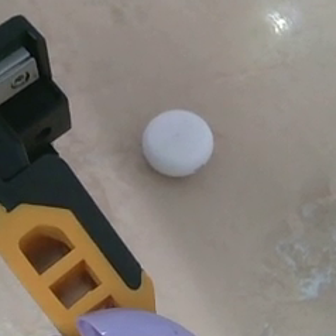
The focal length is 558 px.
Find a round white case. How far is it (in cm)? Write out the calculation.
Pixel: (178, 143)
Opposite edges: (141, 143), (213, 143)
Apparent span = 213 - 141 = 72 px
True span ≈ 5.0 cm
Depth = focal length × true span / apparent span = 558 × 5.0 / 72 = 38.8 cm
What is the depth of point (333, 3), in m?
0.45
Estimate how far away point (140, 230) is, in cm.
38.4
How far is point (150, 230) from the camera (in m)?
0.38
